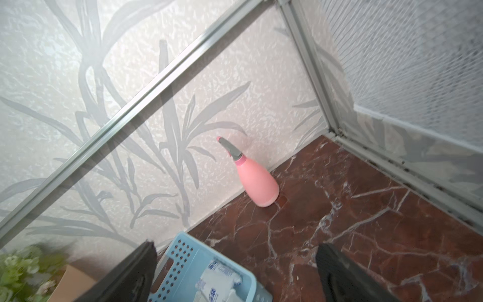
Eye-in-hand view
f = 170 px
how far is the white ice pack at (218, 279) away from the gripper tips The gap is 34.6 centimetres.
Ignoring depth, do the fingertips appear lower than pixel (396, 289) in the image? No.
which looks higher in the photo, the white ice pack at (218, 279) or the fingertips In the photo, the fingertips appear higher than the white ice pack at (218, 279).
